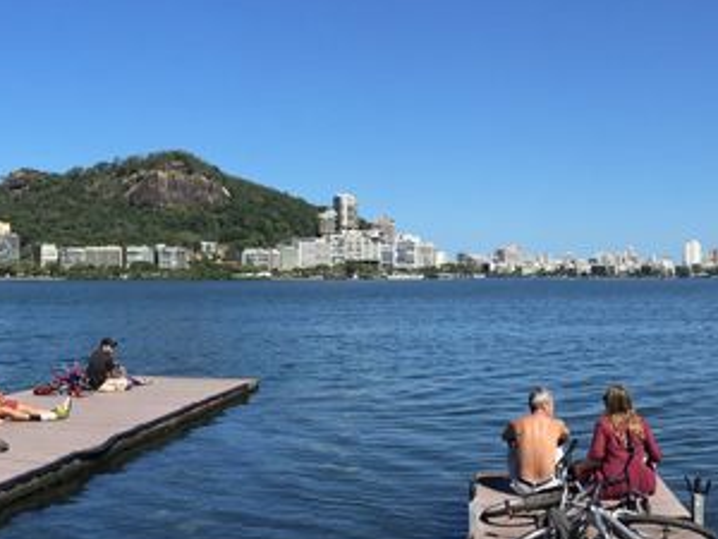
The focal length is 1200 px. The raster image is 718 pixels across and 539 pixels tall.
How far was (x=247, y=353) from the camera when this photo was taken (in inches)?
2691

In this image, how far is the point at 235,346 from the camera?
7498 cm

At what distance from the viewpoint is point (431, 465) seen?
28262 mm

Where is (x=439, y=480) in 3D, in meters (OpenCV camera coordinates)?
(1.79, 4.40, 26.14)

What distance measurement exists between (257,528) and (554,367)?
35.6m

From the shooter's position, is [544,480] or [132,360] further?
[132,360]

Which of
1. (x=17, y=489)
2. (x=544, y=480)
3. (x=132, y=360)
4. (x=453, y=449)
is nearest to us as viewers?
(x=544, y=480)

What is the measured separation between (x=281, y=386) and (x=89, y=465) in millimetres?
18729

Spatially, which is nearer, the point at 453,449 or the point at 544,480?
the point at 544,480

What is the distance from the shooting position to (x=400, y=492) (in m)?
25.1

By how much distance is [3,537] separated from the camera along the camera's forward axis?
22.8 m

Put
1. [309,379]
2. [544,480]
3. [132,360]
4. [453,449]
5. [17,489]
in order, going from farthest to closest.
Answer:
[132,360] → [309,379] → [453,449] → [17,489] → [544,480]

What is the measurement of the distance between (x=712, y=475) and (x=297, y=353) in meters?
43.4

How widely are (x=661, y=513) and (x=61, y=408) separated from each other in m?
20.0

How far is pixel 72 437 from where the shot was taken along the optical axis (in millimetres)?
30328

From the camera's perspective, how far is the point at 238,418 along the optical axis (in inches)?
1489

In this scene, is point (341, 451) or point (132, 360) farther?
point (132, 360)

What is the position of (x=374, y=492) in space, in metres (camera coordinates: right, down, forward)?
(0.52, 4.40, 25.23)

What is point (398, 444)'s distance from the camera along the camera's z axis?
32076 millimetres

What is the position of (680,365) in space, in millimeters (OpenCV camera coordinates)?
(14726, 4701, 55359)

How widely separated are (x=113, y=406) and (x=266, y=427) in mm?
3754

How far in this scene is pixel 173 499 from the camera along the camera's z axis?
25.5 meters

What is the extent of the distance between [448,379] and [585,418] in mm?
14397
